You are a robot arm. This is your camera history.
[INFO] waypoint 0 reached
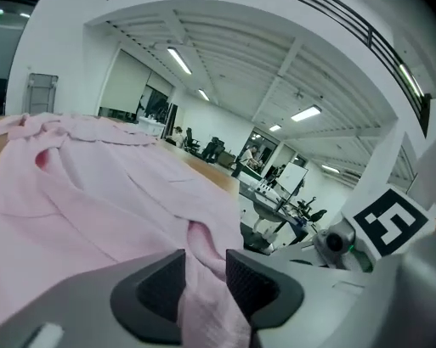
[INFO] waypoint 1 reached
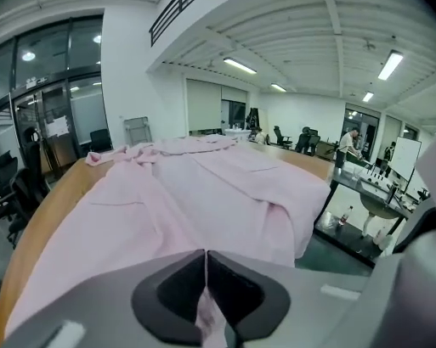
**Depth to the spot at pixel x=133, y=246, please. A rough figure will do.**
Looks like 12 cm.

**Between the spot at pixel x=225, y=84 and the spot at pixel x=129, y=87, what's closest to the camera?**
Going with the spot at pixel x=129, y=87.

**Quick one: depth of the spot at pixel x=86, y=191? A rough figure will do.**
24 cm from the camera.

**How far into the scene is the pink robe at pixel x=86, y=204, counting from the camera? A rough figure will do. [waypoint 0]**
The camera is 12 cm from the pink robe at pixel x=86, y=204.

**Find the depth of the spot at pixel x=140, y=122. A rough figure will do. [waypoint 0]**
384 cm, roughly.

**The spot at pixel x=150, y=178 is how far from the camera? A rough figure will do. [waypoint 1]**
The spot at pixel x=150, y=178 sits about 28 cm away.

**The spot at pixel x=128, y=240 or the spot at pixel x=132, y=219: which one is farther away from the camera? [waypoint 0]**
I'd go with the spot at pixel x=132, y=219.

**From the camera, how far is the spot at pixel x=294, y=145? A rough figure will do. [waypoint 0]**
558 cm.

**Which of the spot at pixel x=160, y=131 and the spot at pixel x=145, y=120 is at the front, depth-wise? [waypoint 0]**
The spot at pixel x=145, y=120, it seems.

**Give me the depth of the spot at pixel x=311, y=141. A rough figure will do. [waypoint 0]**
Its depth is about 422 cm.

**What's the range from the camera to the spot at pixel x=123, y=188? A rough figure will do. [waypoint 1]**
The spot at pixel x=123, y=188 sits about 23 cm away.

